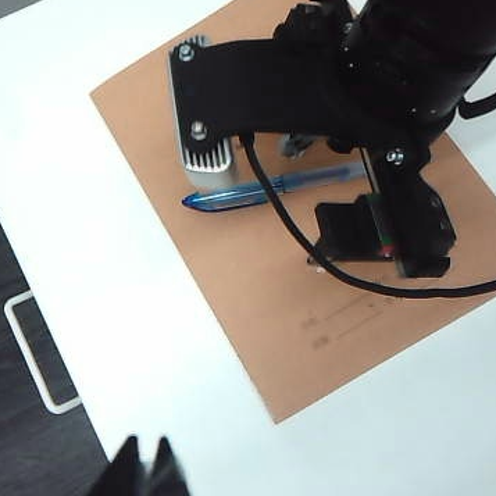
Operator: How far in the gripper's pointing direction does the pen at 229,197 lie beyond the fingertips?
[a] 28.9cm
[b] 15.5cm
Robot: [a] 28.9cm
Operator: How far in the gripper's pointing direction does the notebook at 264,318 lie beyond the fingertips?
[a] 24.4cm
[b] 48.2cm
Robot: [a] 24.4cm
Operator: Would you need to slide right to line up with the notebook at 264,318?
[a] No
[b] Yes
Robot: [b] Yes
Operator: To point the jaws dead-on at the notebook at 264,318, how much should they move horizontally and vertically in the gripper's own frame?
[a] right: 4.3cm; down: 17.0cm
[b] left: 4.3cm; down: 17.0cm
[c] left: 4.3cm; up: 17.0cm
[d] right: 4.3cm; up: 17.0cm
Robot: [a] right: 4.3cm; down: 17.0cm
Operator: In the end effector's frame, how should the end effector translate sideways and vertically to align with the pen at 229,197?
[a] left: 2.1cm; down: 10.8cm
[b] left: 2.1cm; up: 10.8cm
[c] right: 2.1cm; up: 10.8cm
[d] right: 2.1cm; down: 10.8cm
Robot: [d] right: 2.1cm; down: 10.8cm
